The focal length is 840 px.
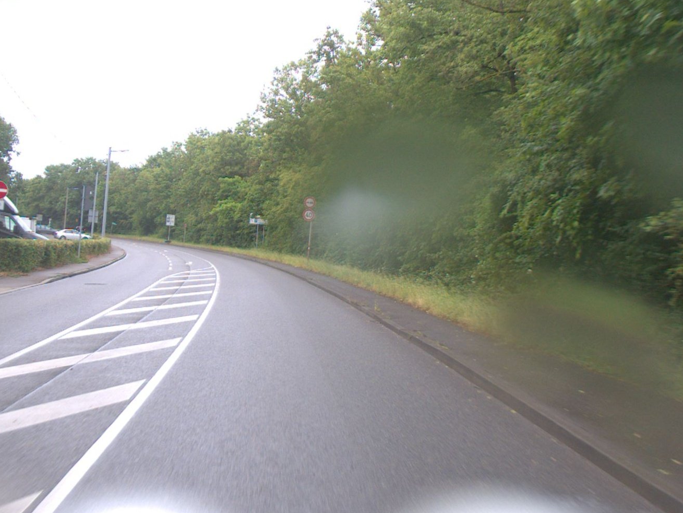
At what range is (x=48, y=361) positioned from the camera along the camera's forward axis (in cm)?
1040

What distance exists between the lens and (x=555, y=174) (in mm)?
14186

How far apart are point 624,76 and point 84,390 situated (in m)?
6.96

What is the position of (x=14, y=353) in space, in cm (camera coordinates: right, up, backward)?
(-432, -123, -1100)

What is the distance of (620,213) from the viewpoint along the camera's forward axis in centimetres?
1333

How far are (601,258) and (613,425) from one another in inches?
324

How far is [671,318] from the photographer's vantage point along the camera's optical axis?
12266 millimetres

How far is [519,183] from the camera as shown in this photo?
15476 millimetres

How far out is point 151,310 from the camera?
18.5 meters

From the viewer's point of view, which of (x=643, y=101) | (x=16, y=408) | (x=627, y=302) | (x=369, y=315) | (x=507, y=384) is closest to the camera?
(x=16, y=408)

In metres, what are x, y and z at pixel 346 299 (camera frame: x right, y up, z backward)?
(0.14, -1.09, -22.85)

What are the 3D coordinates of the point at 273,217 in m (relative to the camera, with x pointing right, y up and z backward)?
(-5.44, 2.98, -67.36)

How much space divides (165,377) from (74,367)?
4.14 ft

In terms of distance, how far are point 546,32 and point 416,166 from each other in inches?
732

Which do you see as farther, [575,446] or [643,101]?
[643,101]

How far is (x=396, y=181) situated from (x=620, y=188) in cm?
2165

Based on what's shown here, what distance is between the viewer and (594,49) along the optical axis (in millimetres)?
10475

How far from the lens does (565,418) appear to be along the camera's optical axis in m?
7.14

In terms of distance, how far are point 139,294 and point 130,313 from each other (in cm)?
643

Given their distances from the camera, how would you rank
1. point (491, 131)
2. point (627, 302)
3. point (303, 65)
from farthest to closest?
point (303, 65)
point (491, 131)
point (627, 302)

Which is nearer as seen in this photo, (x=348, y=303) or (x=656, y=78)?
(x=656, y=78)

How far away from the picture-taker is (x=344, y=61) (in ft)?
158

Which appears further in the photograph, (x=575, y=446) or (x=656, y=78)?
(x=656, y=78)
